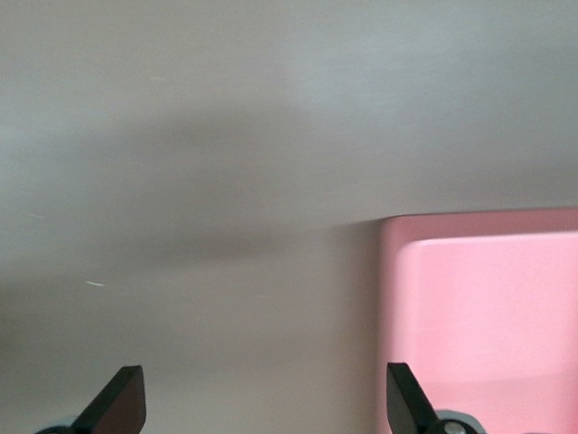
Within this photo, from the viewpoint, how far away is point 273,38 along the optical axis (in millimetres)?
356

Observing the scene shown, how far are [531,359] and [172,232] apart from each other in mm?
409

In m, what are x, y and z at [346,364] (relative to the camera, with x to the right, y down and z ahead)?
(0.062, 0.161, 0.444)

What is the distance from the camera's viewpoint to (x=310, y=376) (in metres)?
0.448

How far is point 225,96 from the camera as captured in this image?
1.209ft

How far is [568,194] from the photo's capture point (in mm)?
393

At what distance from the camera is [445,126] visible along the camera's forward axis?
14.80 inches

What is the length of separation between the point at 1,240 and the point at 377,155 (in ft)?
1.233

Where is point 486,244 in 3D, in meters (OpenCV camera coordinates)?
(0.197, 0.028, 0.406)

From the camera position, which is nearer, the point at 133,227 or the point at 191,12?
the point at 191,12

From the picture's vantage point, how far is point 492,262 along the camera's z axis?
41.2 centimetres

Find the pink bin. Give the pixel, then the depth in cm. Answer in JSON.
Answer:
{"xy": [512, 316], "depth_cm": 42.9}

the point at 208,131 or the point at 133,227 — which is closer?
the point at 208,131

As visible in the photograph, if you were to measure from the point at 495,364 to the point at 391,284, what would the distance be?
21.1 cm

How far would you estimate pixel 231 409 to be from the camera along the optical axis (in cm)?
46.0

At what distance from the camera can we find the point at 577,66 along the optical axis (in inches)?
14.22

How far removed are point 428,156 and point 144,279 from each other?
30.4 cm

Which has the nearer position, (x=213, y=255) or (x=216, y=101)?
(x=216, y=101)
